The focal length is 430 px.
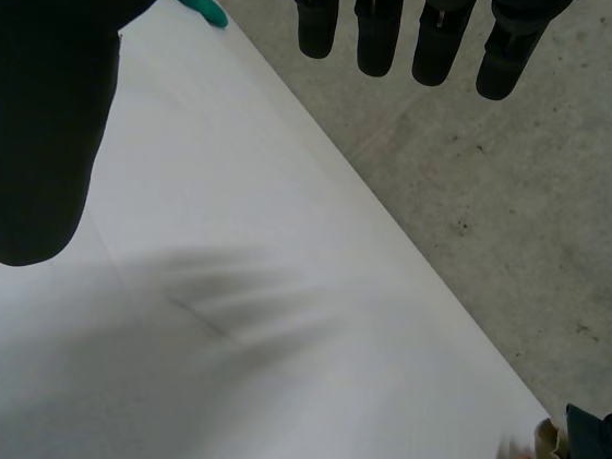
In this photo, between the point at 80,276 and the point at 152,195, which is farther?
the point at 152,195

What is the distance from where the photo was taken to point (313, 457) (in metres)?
0.217

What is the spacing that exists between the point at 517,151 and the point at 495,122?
5.3 cm

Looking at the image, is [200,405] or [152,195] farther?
[152,195]

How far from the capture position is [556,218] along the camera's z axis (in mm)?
590

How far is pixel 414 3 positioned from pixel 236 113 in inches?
15.92

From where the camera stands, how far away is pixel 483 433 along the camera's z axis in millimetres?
382

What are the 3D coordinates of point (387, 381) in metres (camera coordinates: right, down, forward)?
(0.061, 0.113, 0.322)

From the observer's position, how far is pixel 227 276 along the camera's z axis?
267 millimetres

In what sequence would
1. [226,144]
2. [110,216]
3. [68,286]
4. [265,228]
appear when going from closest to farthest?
[68,286]
[110,216]
[265,228]
[226,144]

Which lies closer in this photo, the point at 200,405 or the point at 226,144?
the point at 200,405

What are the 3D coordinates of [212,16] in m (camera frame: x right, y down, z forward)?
(-0.155, -0.350, 0.700)

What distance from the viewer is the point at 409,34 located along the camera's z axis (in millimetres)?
695

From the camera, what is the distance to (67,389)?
15.3 centimetres

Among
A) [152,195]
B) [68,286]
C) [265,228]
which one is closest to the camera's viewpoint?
[68,286]

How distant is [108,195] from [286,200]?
7.89 inches

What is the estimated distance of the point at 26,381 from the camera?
145mm

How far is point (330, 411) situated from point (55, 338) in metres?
0.155

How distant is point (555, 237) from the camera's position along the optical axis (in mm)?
590

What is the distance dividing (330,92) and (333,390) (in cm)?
60.9

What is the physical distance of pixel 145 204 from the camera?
25.8cm

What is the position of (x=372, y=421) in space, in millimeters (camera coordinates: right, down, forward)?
(42, 122, 273)

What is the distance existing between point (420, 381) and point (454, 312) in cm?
25.0
